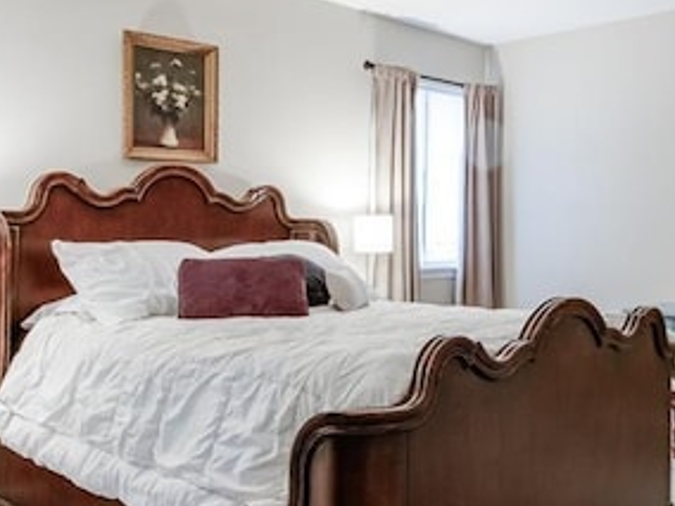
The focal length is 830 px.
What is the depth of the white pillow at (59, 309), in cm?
343.8
